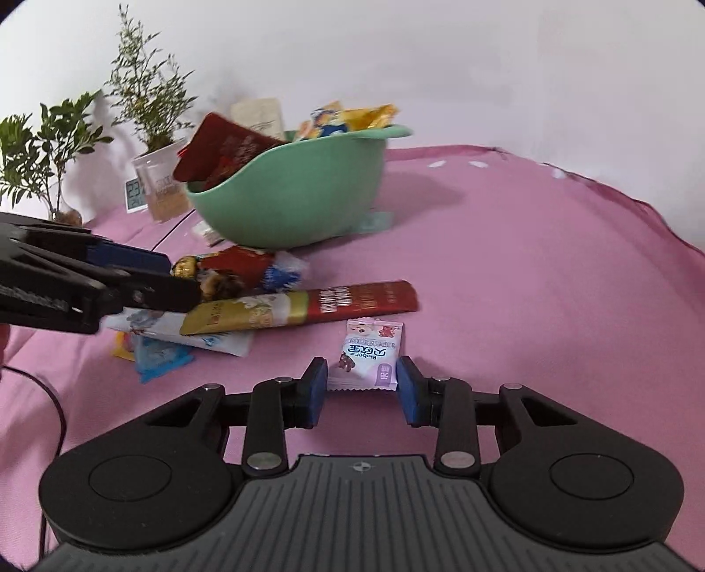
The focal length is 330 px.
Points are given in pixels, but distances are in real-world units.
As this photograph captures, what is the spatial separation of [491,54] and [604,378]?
55.2 centimetres

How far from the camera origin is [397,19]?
1.340ft

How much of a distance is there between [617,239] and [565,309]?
0.15m

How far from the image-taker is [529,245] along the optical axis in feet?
0.84

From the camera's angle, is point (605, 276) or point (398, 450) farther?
point (605, 276)

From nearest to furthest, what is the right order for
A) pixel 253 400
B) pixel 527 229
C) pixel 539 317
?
pixel 253 400
pixel 539 317
pixel 527 229

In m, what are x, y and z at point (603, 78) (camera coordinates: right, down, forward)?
(0.305, -0.266, 0.262)

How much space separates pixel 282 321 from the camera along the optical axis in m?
0.20

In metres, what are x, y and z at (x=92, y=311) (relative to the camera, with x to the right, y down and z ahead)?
(-0.098, 0.008, 0.089)

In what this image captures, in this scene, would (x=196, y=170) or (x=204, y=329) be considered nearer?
(x=204, y=329)

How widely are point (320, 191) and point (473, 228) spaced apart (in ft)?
0.48

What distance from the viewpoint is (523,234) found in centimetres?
27.3

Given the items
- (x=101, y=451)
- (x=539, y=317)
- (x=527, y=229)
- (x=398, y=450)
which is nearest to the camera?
(x=101, y=451)

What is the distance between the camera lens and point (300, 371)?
0.18m

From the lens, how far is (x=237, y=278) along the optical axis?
0.766ft

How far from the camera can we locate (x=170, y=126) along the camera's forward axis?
0.41 meters

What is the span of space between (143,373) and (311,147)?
0.20 m

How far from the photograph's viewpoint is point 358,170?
247mm

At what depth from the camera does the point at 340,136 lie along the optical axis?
0.722 ft

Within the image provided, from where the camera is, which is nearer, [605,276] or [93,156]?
[605,276]

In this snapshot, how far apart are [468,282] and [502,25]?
51.3 cm

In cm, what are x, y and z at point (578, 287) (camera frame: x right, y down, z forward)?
(15.9, -0.1, 20.3)
